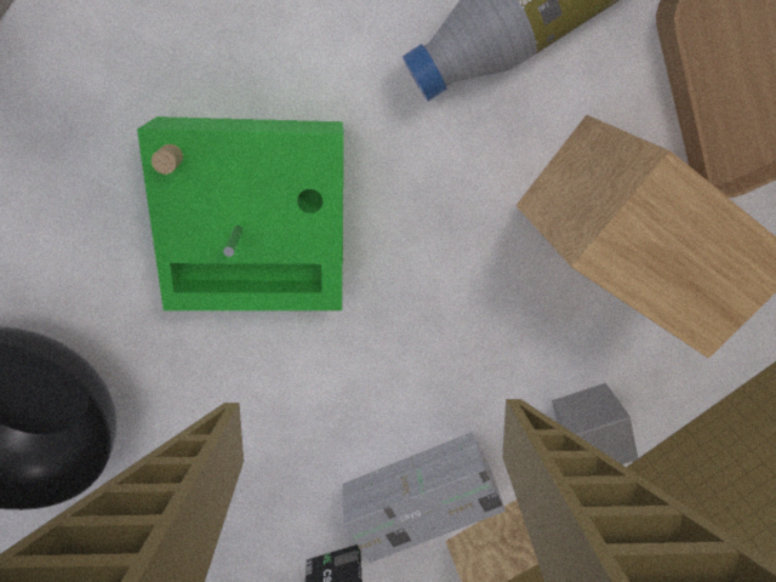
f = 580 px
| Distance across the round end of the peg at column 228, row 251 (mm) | 5 |
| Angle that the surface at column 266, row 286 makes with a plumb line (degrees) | 1 |
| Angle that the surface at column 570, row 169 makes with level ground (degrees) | 90 |
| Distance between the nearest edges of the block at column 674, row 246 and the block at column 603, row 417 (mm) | 92 |
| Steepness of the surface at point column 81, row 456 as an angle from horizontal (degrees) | 50 |
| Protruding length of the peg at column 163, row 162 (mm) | 16 |
